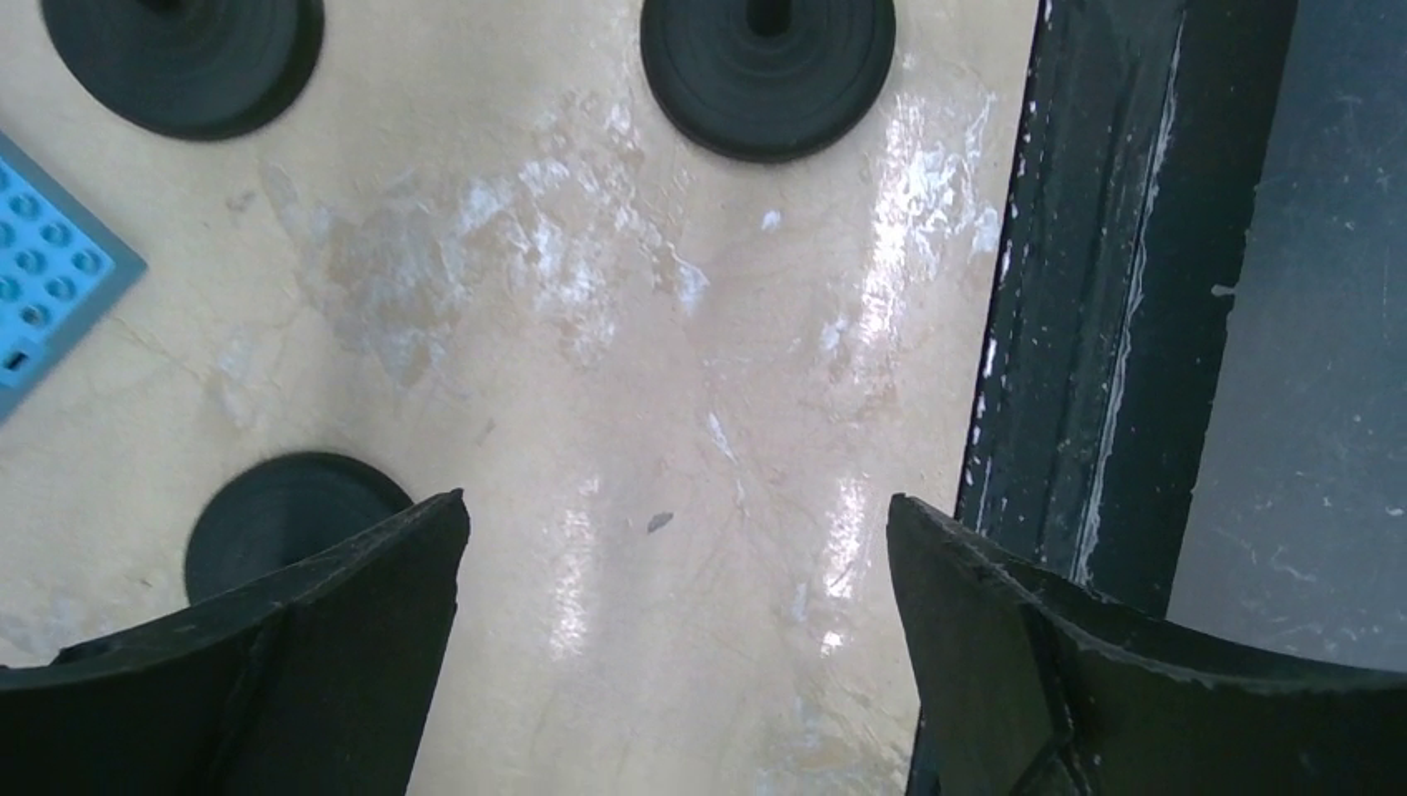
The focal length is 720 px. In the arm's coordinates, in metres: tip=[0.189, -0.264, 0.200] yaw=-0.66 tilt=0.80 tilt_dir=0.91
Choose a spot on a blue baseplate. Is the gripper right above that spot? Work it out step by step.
Blue baseplate: pixel (70, 269)
Going straight down, the gripper lands at: (692, 437)
Gap right in the image: about -0.264 m
Gap up in the image: about 0.071 m
Image right, in the arm's axes = (cos(yaw), sin(yaw)) = (cos(-0.66), sin(-0.66)) = (0.790, -0.613)
Image up, in the arm's axes = (-sin(yaw), cos(yaw)) = (0.613, 0.790)
Move = gap right * image right + gap up * image up = -0.264 * (0.790, -0.613) + 0.071 * (0.613, 0.790) = (-0.165, 0.218) m
Goal = tip + move = (0.189, -0.264) + (-0.165, 0.218) = (0.024, -0.046) m
Distance to move = sqrt((-0.165)^2 + 0.218^2) = 0.273 m
Lined up (within 0.02 m)? 0.273 >= 0.02, so no
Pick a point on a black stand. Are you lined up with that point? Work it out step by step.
Black stand: pixel (764, 67)
Going straight down, the gripper lands at: (692, 437)
Gap right in the image: about 0.030 m
Gap up in the image: about 0.164 m
Image right, in the arm's axes = (cos(yaw), sin(yaw)) = (cos(-0.66), sin(-0.66)) = (0.790, -0.613)
Image up, in the arm's axes = (-sin(yaw), cos(yaw)) = (0.613, 0.790)
Move = gap right * image right + gap up * image up = 0.030 * (0.790, -0.613) + 0.164 * (0.613, 0.790) = (0.124, 0.111) m
Goal = tip + move = (0.189, -0.264) + (0.124, 0.111) = (0.313, -0.153) m
Distance to move = sqrt(0.124^2 + 0.111^2) = 0.166 m
Lined up (within 0.02 m)? 0.166 >= 0.02, so no
